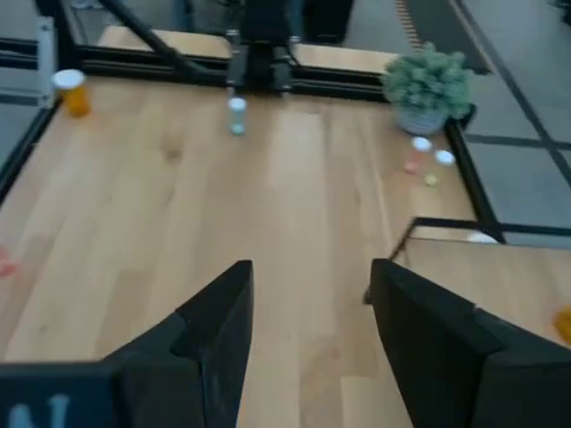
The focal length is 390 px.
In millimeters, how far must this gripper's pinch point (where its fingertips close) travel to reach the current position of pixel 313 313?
394

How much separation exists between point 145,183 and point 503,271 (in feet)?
1.604

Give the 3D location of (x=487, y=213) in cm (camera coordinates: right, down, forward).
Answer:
(31.6, -0.1, 60.3)

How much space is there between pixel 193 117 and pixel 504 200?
1.644 m

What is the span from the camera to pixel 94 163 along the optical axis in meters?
0.604

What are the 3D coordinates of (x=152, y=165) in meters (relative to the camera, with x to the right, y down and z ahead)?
(-0.211, -0.077, 0.613)

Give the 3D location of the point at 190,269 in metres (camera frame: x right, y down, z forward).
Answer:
(-0.125, 0.073, 0.507)

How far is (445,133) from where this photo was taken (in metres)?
0.735

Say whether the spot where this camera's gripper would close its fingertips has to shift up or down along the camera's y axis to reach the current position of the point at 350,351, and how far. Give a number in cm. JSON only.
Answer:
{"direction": "down", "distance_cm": 14.6}

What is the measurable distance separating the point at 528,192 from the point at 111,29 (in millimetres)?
1897

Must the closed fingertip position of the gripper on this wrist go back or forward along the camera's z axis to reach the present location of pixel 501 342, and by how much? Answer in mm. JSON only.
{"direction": "back", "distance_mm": 47}

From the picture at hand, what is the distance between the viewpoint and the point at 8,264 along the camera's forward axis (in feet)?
1.571

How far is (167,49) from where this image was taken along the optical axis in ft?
2.309

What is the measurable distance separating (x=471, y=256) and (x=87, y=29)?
2.620 ft

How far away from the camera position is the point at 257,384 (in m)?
0.429

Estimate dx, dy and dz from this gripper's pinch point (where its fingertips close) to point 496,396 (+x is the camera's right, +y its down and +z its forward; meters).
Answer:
(0.023, 0.010, -0.050)

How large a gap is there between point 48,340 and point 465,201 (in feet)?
2.047

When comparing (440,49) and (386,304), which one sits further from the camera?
(440,49)

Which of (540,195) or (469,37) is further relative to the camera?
(469,37)

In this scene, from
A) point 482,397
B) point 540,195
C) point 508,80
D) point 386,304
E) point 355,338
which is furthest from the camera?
point 508,80

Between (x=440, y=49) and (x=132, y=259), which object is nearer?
(x=132, y=259)

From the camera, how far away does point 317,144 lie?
2.240ft

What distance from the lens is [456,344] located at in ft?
0.228

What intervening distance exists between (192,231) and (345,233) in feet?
0.727

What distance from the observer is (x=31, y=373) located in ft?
0.111

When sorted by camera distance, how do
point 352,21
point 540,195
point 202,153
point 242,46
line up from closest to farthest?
point 202,153
point 242,46
point 540,195
point 352,21

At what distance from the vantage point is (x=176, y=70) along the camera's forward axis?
0.738 metres
